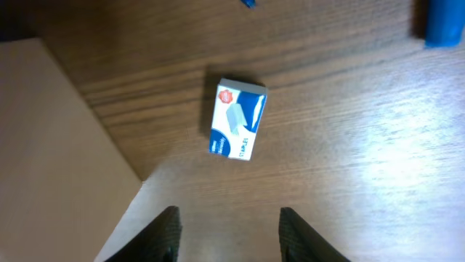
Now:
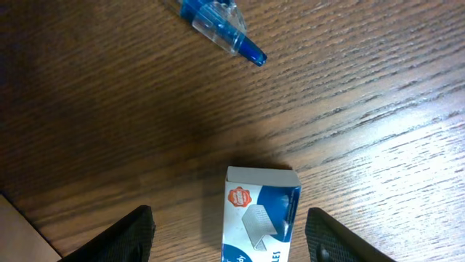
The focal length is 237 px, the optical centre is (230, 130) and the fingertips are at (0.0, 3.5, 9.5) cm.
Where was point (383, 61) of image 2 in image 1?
[337, 15]
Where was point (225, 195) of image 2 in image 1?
[216, 94]
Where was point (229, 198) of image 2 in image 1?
[219, 96]
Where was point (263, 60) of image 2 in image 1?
[252, 3]
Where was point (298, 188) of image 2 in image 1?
[264, 96]
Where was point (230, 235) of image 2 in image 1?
[217, 123]
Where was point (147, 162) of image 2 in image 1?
[169, 69]
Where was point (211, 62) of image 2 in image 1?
[217, 1]
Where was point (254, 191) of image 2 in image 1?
[235, 93]
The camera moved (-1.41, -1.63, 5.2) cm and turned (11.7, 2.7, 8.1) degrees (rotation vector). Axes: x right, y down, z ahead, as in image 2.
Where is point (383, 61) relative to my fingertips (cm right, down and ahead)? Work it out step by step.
In image 1: (337, 15)
Lens distortion: small
Without the rotation = (337, 15) rotated by (-11.7, -2.7, -8.1) degrees = (304, 60)
Shift in x = 304 − 383 = -79 px
Pixels from centre = 304 − 230 = 74 px
Depth = (focal length × move right − pixels from centre × move ahead) ÷ shift = (237 × (-1.41) − 74 × 5.2) ÷ (-79) = (-334.17 − 384.8) ÷ (-79) = -718.97 ÷ (-79) = 9.1 cm
Right of the camera = (x − centre x) × depth ÷ focal length = (383 − 230) × 9.1 ÷ 237 = 5.9 cm
Down from the camera = (y − centre y) × depth ÷ focal length = (61 − 130) × 9.1 ÷ 237 = -2.6 cm
From the fingertips = (right, down, depth) − fingertips = (5.9, -2.6, 9.1) − (0.0, 3.5, 9.5) = (5.9, -6.1, -0.4) cm
Would the fingertips close on that exact spot? no
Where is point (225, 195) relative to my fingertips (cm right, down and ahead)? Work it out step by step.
In image 1: (216, 94)
Lens distortion: small
Without the rotation = (216, 94) rotated by (-11.7, -2.7, -8.1) degrees = (203, 146)
Shift in y = 146 − 195 = -49 px
Pixels from centre = 146 − 130 = 16 px
Depth = (focal length × move down − pixels from centre × move ahead) ÷ shift = (237 × (-1.63) − 16 × 5.2) ÷ (-49) = (-386.31 − 83.2) ÷ (-49) = -469.51 ÷ (-49) = 9.6 cm
Right of the camera = (x − centre x) × depth ÷ focal length = (225 − 230) × 9.6 ÷ 237 = -0.2 cm
Down from the camera = (y − centre y) × depth ÷ focal length = (195 − 130) × 9.6 ÷ 237 = 2.6 cm
From the fingertips = (right, down, depth) − fingertips = (-0.2, 2.6, 9.6) − (0.0, 3.5, 9.5) = (-0.2, -0.9, 0.1) cm
Would the fingertips close on that exact spot? yes
